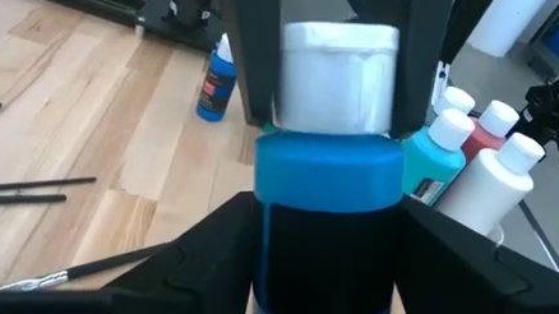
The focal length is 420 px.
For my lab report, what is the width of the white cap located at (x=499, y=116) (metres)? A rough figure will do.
about 0.03m
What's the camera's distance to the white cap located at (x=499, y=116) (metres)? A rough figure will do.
about 0.36m
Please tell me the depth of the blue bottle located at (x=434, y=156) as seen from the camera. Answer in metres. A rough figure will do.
about 0.31m
